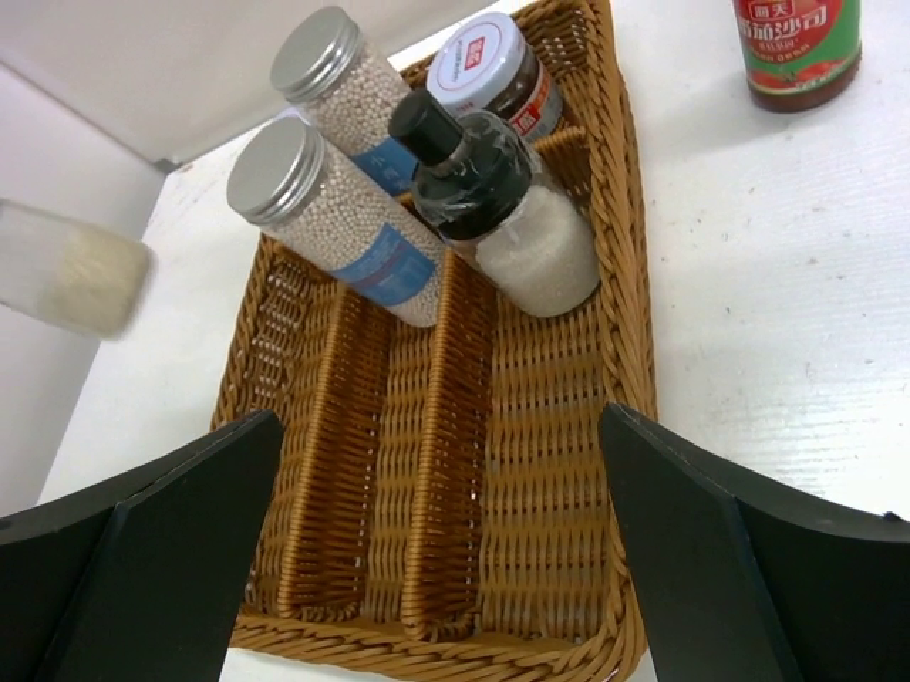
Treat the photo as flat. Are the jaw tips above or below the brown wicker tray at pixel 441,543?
above

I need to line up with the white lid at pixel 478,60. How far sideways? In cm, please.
1.8 cm right

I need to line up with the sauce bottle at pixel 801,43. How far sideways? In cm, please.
17.1 cm right

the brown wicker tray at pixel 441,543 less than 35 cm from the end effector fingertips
yes

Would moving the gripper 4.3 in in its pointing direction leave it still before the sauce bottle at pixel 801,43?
yes

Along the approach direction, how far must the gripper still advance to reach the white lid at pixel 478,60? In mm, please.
approx. 238 mm

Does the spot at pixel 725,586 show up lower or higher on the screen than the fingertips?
lower

